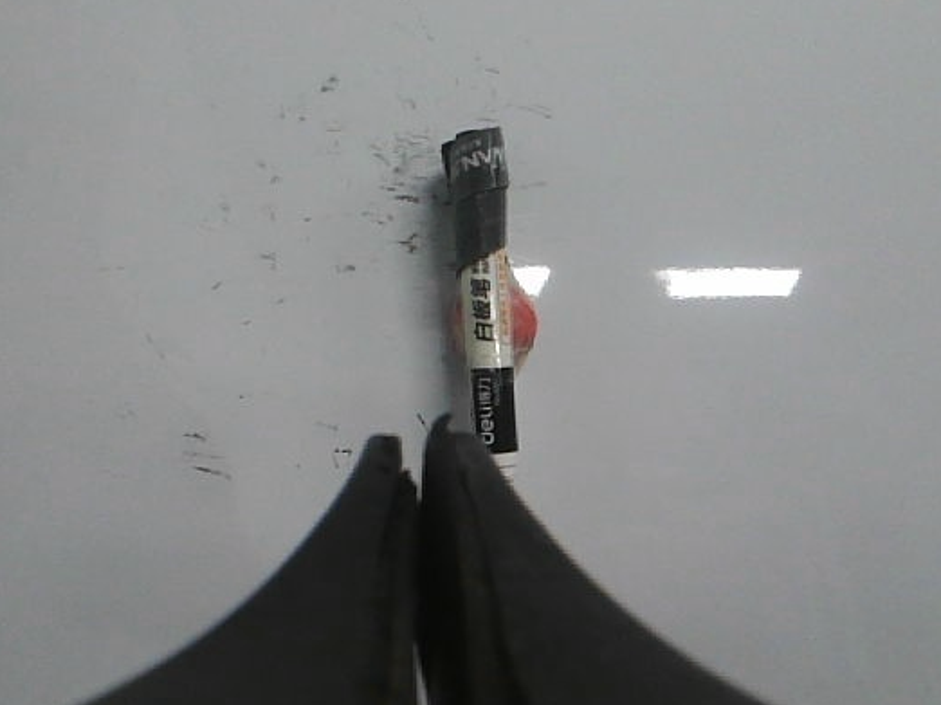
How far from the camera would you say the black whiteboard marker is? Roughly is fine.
The depth of the black whiteboard marker is 291 millimetres.
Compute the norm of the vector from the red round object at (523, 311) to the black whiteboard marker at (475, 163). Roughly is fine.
Straight-line distance, the red round object at (523, 311) to the black whiteboard marker at (475, 163): 54 millimetres.
